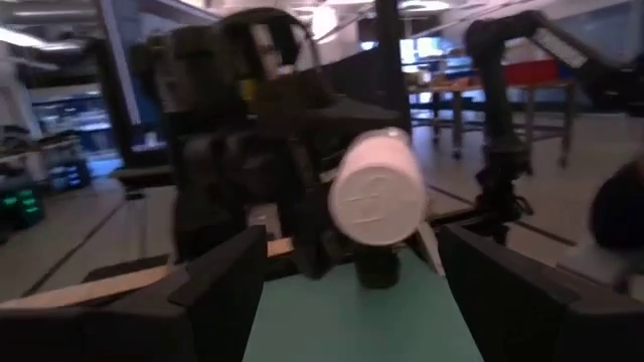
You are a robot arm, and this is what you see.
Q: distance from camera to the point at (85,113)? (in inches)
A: About 174.6 in
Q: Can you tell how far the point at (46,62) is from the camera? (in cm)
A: About 424.6 cm
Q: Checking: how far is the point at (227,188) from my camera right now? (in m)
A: About 0.266 m
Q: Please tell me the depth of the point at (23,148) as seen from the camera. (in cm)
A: About 401.3 cm
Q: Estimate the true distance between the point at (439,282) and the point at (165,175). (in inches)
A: About 33.6 in
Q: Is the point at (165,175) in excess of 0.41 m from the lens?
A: Yes
